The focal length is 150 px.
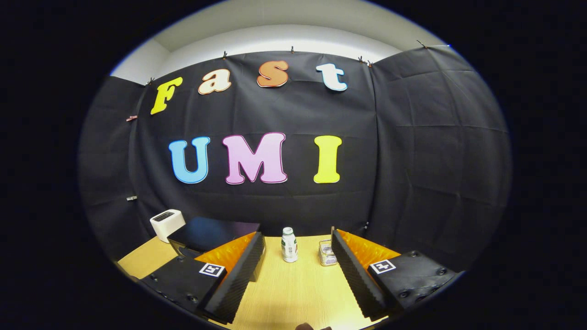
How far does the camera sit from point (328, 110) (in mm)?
900

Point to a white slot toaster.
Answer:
(167, 223)

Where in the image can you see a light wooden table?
[294, 293]

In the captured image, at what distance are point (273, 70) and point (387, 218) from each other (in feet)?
4.893

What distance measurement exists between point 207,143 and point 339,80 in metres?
1.050

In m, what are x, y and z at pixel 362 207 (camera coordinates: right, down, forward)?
(0.483, 0.306, 1.002)

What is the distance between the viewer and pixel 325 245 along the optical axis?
0.566 metres

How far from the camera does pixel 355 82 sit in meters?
0.911

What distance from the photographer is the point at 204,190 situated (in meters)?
0.828

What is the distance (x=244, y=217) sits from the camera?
2.888 feet

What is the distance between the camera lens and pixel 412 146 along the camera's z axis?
758mm

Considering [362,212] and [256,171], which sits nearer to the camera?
[256,171]

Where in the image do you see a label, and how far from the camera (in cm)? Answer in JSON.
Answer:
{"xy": [289, 245], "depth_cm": 52.0}

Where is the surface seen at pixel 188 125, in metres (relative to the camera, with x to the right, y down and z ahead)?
(-0.720, -0.348, 0.764)

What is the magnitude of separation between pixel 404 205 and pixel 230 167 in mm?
1165

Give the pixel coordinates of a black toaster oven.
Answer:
[209,233]

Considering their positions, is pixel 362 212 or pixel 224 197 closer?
pixel 224 197

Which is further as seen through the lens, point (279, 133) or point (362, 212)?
point (362, 212)

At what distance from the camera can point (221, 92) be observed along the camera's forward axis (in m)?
0.776

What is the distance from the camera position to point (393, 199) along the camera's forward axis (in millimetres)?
895

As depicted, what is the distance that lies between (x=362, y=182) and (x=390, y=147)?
35.4 cm
